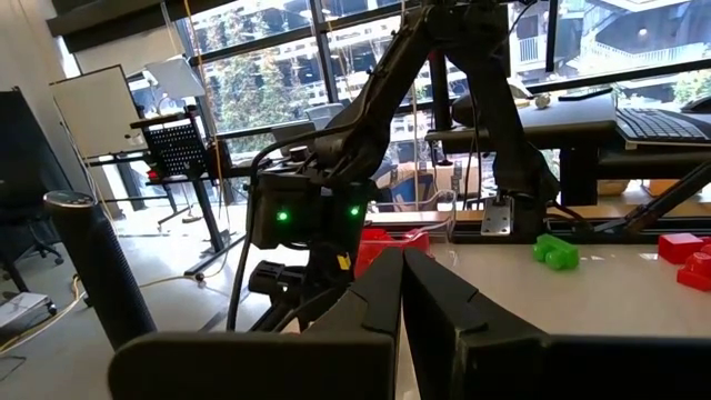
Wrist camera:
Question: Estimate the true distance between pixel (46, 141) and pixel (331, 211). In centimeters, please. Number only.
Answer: 455

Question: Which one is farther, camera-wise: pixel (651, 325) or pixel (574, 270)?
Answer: pixel (574, 270)

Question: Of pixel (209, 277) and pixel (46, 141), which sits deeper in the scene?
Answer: pixel (46, 141)

